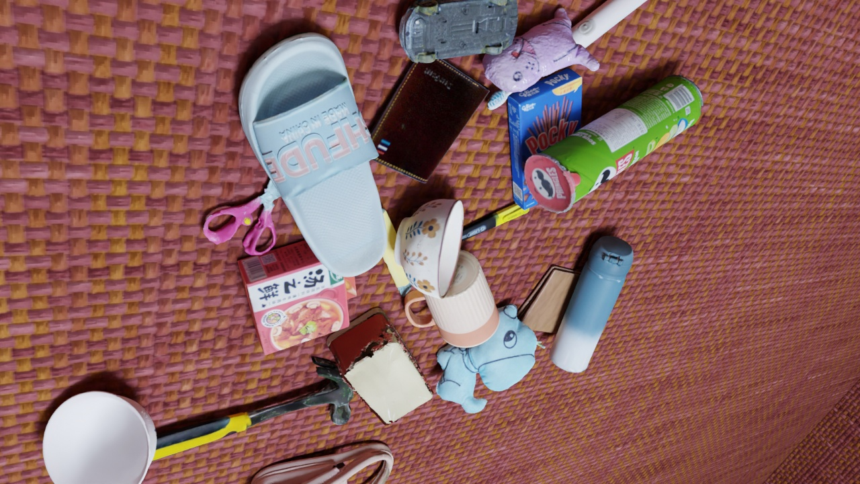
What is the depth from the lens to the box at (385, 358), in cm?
81.4
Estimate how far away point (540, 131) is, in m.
0.71
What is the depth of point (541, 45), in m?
0.60
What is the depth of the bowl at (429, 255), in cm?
70.0
